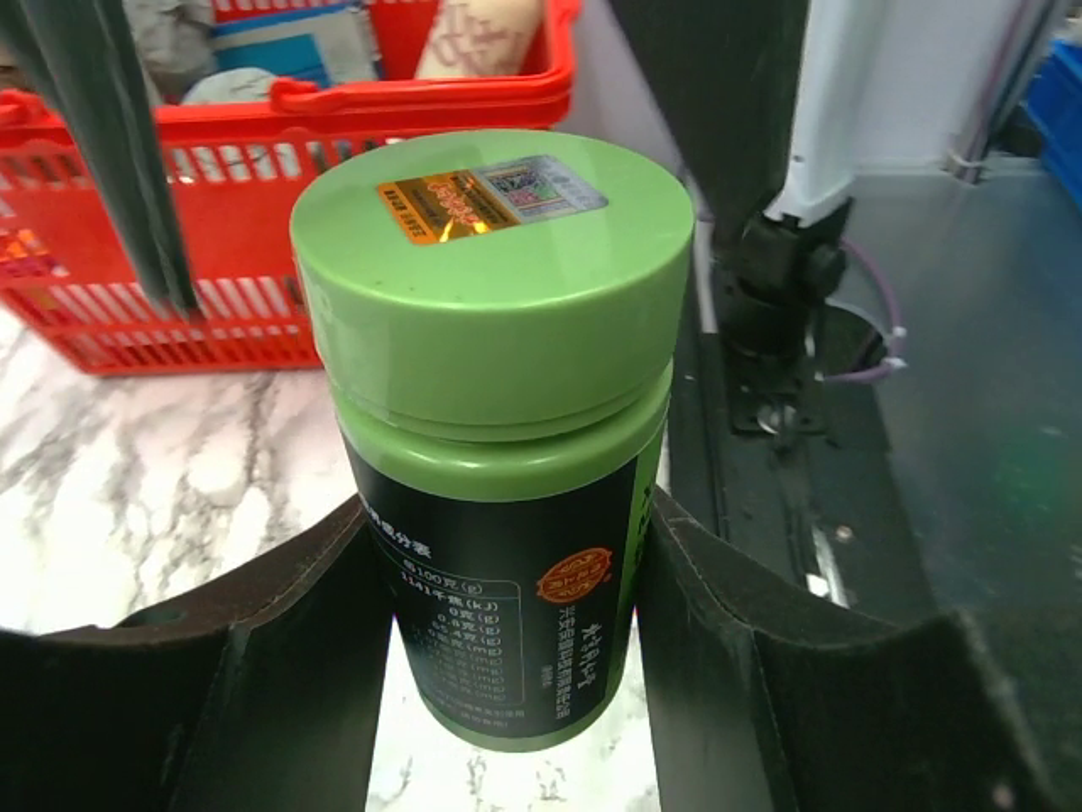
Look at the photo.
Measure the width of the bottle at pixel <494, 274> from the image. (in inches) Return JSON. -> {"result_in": 1.7}
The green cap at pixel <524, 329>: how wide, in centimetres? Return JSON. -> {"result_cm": 4.1}
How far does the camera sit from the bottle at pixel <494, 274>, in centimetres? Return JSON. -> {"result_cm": 6.7}
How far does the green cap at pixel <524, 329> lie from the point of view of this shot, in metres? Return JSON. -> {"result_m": 0.064}
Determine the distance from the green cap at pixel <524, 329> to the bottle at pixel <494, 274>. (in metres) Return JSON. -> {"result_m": 0.007}
